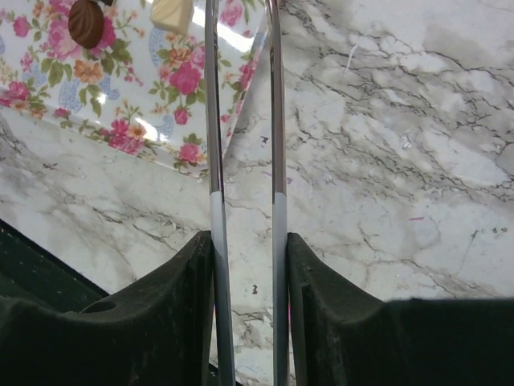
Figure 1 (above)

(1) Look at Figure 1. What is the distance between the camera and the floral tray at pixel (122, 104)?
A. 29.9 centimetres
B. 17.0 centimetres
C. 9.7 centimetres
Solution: A
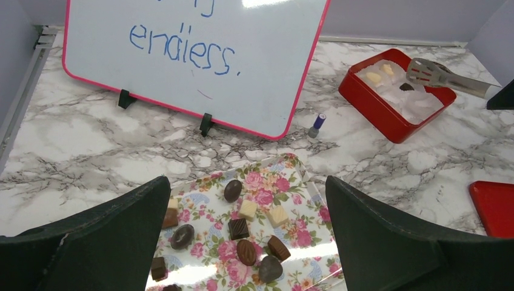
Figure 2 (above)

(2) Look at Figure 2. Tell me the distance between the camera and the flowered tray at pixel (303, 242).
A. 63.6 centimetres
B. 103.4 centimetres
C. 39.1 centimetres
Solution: C
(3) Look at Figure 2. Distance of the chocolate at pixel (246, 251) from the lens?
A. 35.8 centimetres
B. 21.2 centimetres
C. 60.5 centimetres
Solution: A
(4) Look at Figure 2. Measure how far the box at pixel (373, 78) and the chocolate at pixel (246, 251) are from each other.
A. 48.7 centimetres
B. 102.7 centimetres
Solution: A
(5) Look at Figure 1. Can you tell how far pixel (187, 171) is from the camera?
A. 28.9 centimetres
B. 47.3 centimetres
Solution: A
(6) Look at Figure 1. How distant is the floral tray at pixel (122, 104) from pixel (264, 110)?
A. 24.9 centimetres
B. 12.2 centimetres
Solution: B
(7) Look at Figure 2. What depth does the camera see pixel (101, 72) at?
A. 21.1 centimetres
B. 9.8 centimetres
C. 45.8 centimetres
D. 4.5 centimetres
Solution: C
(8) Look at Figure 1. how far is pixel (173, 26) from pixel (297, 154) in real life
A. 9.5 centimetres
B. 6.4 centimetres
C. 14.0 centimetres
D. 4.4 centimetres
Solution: C
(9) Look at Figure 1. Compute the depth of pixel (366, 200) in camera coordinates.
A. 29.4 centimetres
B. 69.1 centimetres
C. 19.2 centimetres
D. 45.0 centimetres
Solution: A
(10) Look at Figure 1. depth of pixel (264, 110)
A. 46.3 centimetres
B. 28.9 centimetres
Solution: B
